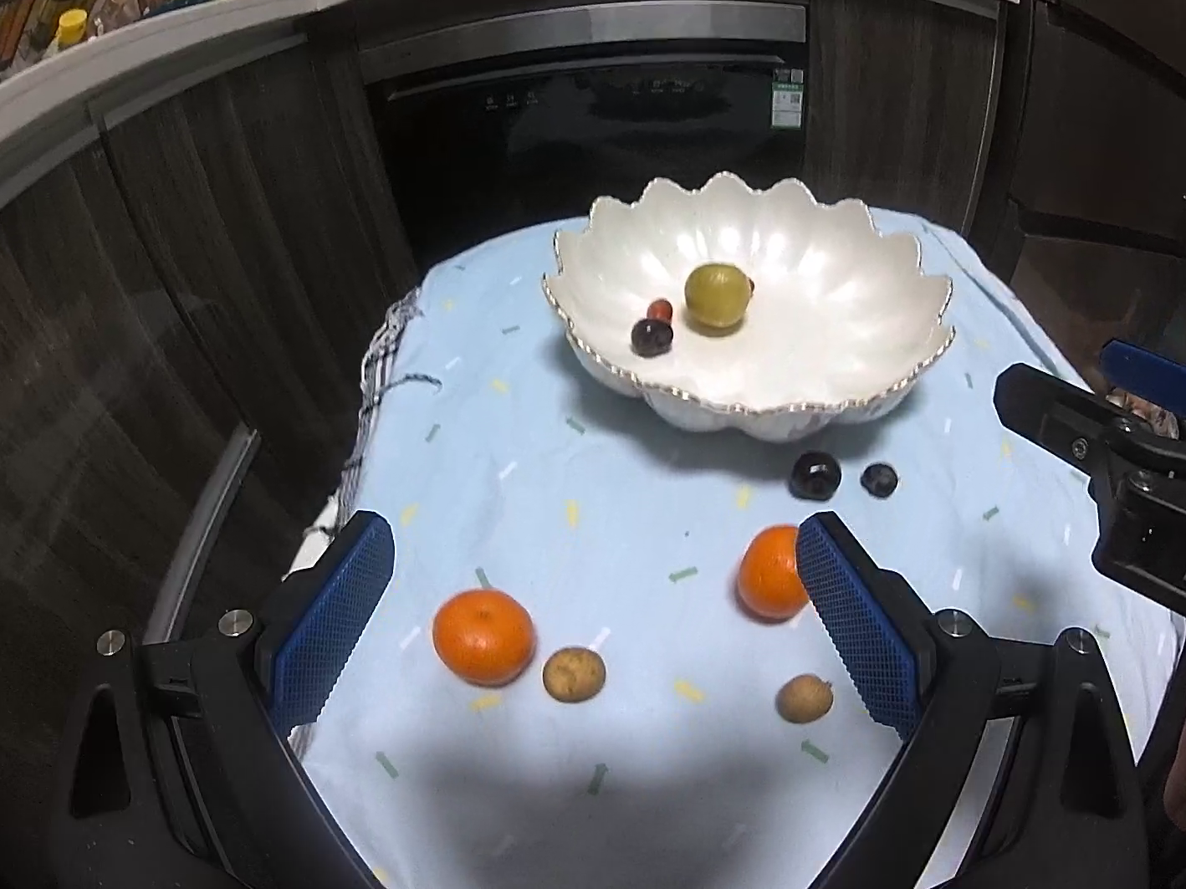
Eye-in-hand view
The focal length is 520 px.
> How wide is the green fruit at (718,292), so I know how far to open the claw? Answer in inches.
1.8 in.
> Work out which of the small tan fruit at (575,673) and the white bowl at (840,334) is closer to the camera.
The small tan fruit.
